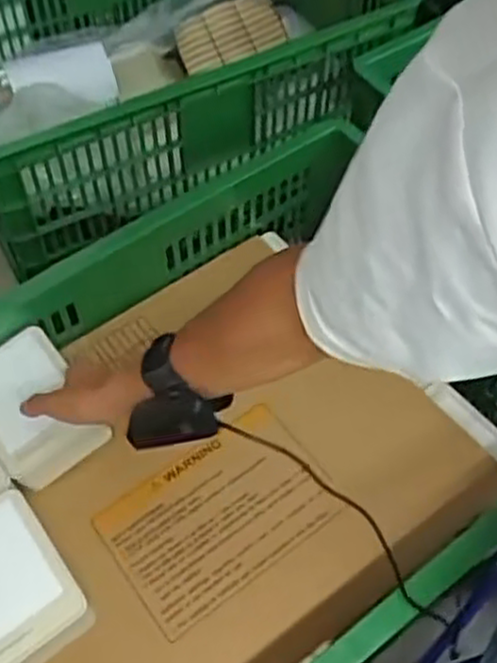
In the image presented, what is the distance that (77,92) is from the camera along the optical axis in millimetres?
1341

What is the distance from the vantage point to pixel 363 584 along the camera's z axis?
27.03 inches

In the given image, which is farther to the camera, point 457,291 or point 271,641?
point 271,641

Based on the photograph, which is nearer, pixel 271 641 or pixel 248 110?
pixel 271 641

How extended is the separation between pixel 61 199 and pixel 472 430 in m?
0.577

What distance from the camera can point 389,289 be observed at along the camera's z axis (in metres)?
0.358

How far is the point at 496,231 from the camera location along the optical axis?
0.927 ft

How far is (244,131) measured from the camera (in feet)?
3.411

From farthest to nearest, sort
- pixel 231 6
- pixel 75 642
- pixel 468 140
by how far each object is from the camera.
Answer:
pixel 231 6
pixel 75 642
pixel 468 140

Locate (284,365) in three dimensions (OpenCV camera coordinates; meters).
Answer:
(0.025, 0.024, 0.532)

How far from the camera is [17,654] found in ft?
2.021

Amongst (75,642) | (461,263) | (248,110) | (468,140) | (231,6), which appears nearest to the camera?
(468,140)

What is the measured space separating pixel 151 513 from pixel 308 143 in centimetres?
44.8

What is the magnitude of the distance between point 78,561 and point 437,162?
0.535 meters

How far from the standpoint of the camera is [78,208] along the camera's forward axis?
3.279ft

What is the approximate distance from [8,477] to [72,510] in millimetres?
68

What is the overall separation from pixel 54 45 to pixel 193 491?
810 millimetres

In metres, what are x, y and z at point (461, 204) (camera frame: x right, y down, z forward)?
(0.081, -0.048, 0.287)

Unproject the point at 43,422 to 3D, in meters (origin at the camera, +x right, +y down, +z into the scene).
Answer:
(-0.192, 0.085, 0.699)

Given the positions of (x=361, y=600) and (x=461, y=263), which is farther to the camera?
(x=361, y=600)

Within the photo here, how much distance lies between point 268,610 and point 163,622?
9.3cm

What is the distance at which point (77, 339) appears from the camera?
824mm

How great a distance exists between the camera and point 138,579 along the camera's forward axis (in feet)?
2.248
